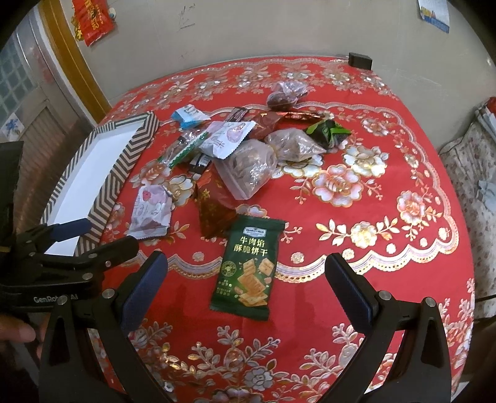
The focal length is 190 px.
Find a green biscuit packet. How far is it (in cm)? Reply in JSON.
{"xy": [241, 291], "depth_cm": 15.1}
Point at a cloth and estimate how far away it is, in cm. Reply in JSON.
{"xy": [379, 202], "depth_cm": 17.7}
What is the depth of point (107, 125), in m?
0.330
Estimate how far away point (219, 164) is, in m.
0.205
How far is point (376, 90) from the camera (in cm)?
29.4
